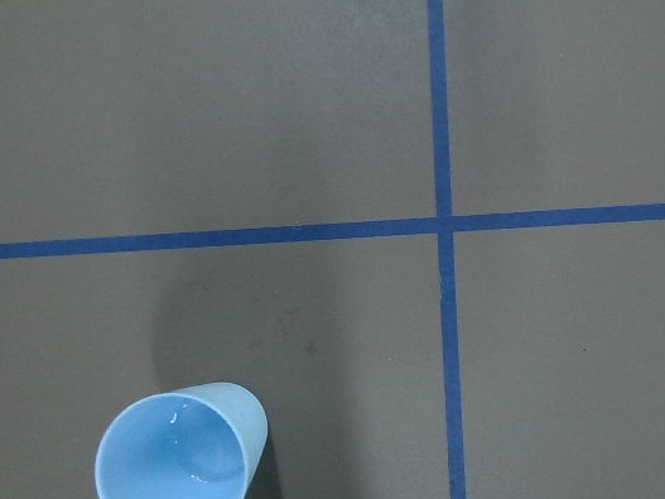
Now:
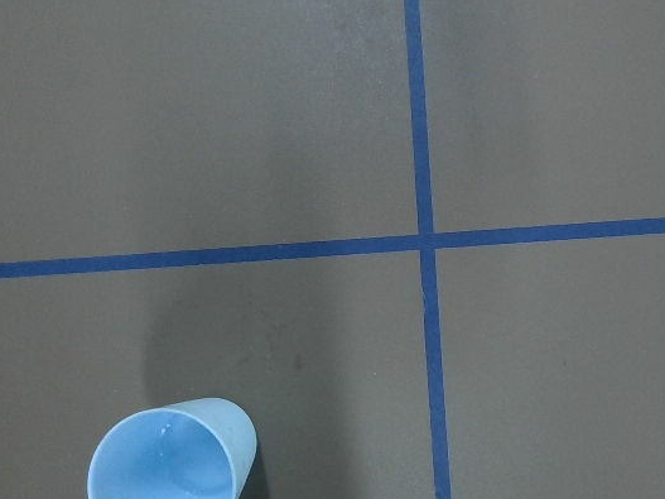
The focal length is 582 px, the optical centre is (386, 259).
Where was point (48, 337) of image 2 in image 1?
[54, 319]
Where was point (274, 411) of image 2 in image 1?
[286, 397]
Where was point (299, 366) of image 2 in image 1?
[312, 352]
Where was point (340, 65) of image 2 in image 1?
[356, 40]
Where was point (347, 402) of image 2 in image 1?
[361, 388]
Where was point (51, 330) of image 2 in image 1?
[57, 312]
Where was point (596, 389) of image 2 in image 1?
[616, 378]
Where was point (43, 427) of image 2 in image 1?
[49, 411]
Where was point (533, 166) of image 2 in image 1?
[555, 147]
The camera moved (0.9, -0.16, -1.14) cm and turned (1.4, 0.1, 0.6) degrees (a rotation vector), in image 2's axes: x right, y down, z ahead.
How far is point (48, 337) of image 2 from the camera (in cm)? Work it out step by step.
In image 1: (54, 319)
Lens distortion: small
Without the rotation = (54, 319) rotated by (-1.4, -0.1, -0.6) degrees = (52, 337)
Parallax in x = 52 - 48 = 4 px, too small to triangulate
Depth ≈ 38.0 cm
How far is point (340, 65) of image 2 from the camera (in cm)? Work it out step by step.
In image 1: (356, 40)
Lens distortion: small
Without the rotation = (356, 40) rotated by (-1.4, -0.1, -0.6) degrees = (353, 56)
Parallax in x = 353 - 340 = 13 px
Pixels from centre = 353 - 386 = -33 px
Depth = (focal length * move right - pixels from centre * move ahead) / parallax = (582 * 0.9 - (-33) * (-1.14)) / 13 = (523.8 - 37.62) / 13 = 486.18 / 13 = 37.4 cm
